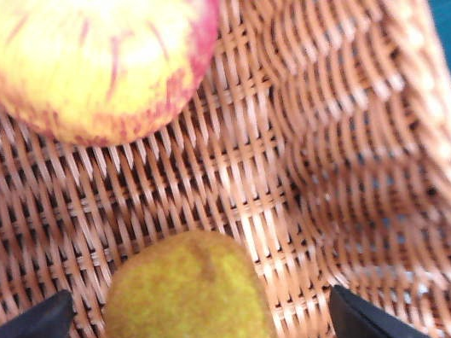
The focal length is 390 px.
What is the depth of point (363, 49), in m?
0.118
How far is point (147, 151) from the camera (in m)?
0.153
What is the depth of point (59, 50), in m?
0.086
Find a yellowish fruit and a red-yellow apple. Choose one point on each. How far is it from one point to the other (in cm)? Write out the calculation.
Yellowish fruit: pixel (194, 328), depth ≈ 10.9 cm
Red-yellow apple: pixel (86, 60), depth ≈ 8.8 cm
Gap across the image ≈ 7.1 cm
Depth gap = 10.9 - 8.8 = 2.1 cm
Total distance = √(gap across the image² + depth gap²) = √(7.1² + 2.1²) = 7.4 cm
